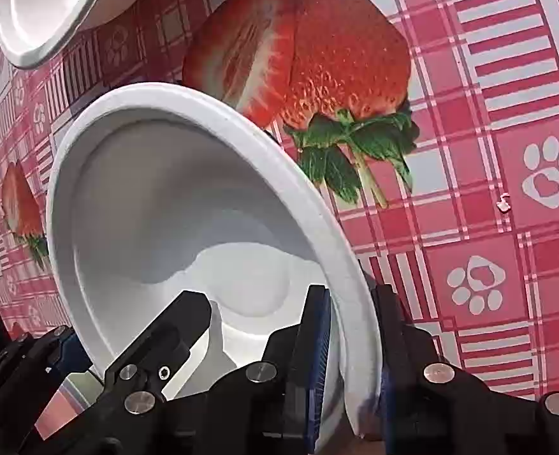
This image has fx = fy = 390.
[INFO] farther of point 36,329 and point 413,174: point 36,329
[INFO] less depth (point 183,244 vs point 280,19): point 280,19
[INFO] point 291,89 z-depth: 12.6 cm
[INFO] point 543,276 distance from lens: 10.1 cm
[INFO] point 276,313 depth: 14.2 cm
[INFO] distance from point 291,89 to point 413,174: 4.9 cm
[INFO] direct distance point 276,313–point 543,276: 9.3 cm
